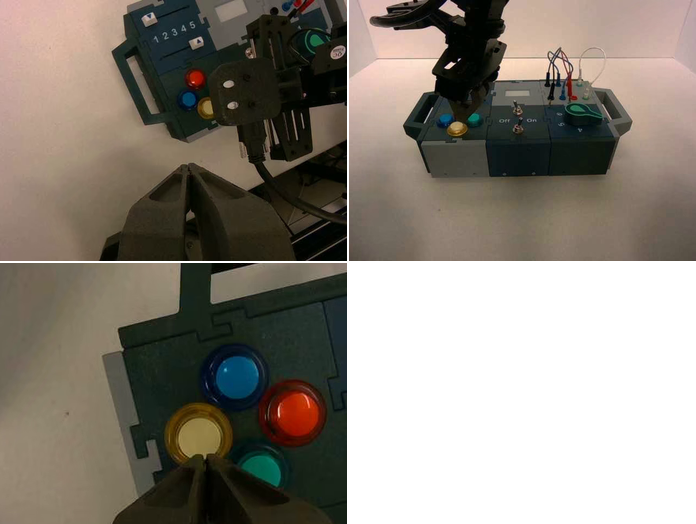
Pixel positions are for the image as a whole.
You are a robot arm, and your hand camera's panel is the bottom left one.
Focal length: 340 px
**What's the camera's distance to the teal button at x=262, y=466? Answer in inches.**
Somewhere near 6.1in.

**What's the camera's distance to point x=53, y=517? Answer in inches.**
Somewhere near 10.1in.

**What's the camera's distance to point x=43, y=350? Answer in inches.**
Somewhere near 10.0in.

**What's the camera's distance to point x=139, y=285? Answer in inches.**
Somewhere near 9.8in.

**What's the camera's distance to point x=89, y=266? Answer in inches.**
Somewhere near 9.8in.

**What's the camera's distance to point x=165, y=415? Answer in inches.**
Somewhere near 6.5in.

